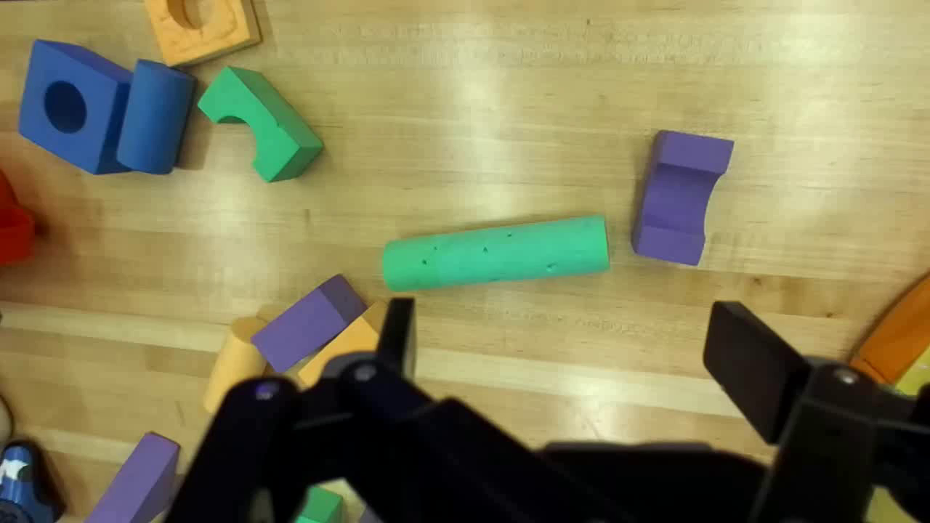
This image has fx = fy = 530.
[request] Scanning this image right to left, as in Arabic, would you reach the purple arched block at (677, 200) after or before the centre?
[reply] before
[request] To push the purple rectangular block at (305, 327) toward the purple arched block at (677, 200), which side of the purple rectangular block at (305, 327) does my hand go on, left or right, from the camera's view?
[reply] left
